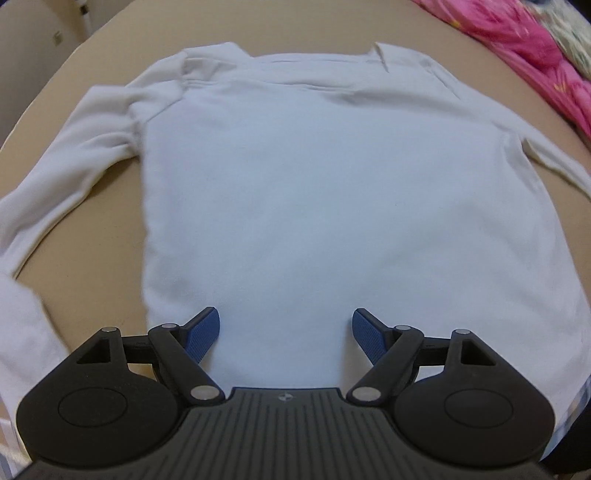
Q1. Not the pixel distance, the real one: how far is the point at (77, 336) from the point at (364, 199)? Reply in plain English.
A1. Straight line: 25.0 cm.

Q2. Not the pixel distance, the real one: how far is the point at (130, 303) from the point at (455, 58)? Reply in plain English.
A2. Straight line: 77.0 cm.

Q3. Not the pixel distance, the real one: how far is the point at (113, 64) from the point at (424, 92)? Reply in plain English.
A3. Straight line: 51.1 cm.

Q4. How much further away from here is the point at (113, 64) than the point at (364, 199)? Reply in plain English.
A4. The point at (113, 64) is 10.1 cm farther back.

